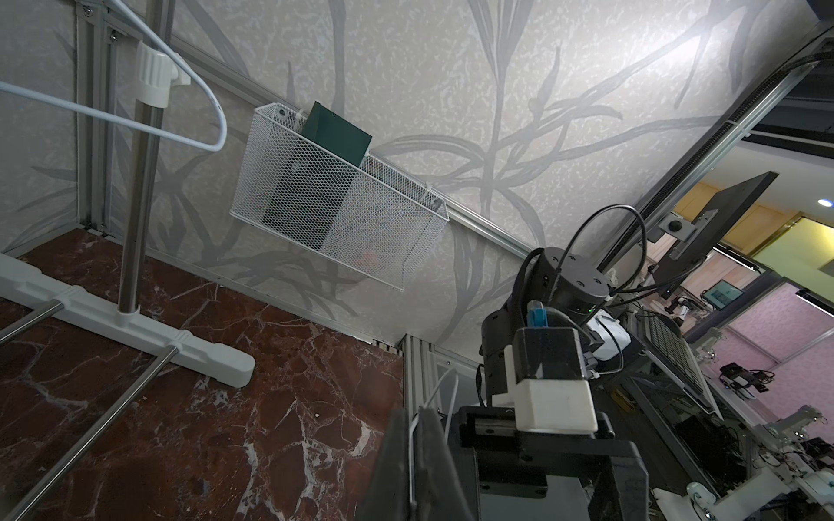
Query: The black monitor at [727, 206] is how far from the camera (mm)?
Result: 531
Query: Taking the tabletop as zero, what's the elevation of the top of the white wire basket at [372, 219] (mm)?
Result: 366
